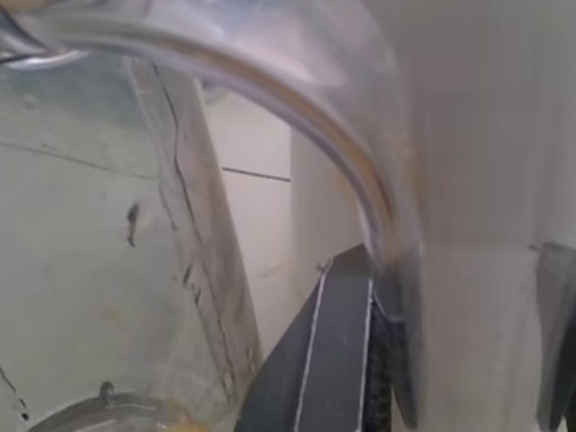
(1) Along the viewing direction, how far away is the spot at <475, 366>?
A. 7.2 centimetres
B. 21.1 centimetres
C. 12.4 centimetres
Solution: A
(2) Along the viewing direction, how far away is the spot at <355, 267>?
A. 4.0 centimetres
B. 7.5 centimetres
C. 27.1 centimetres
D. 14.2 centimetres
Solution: B
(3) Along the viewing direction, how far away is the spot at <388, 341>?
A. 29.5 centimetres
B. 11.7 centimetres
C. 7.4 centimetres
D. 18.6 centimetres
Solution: C
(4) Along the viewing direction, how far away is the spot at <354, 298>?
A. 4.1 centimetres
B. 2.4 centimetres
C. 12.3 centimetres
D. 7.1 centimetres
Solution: D
